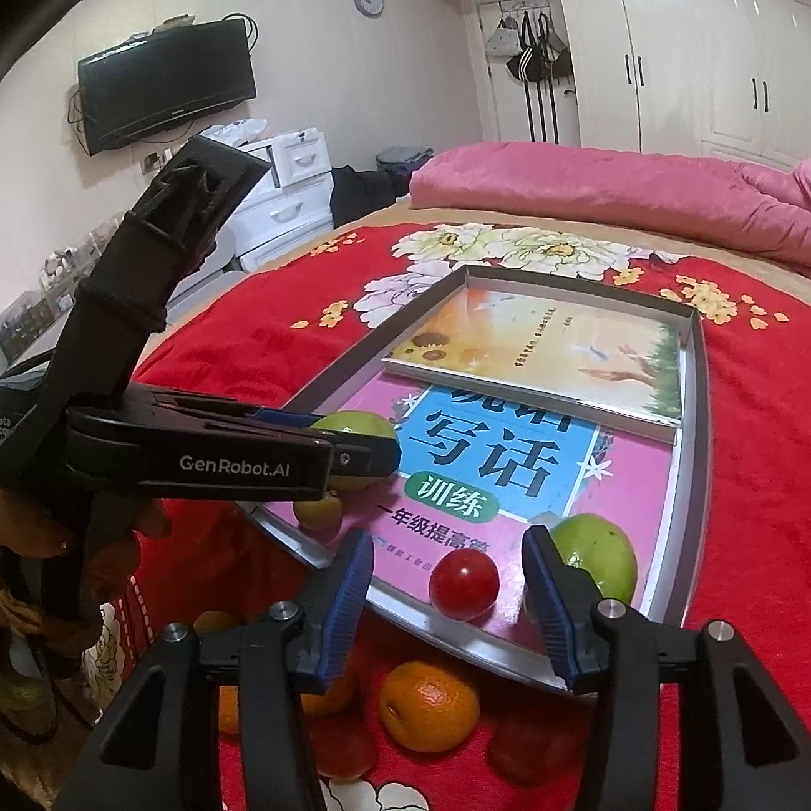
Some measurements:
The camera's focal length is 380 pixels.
need width of the small red tomato @ (463, 584)
[centimeters] Round it. Number only.
3
